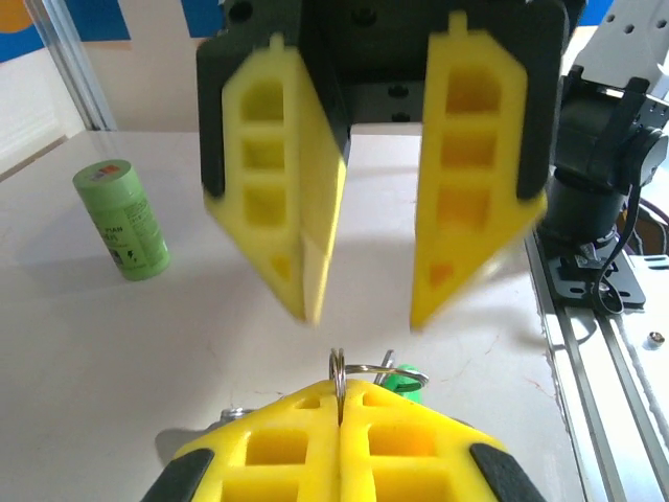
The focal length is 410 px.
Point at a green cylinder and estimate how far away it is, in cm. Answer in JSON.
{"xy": [108, 185], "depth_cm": 34.0}
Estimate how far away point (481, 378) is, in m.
0.293
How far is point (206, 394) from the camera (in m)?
0.300
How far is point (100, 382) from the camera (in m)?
0.313
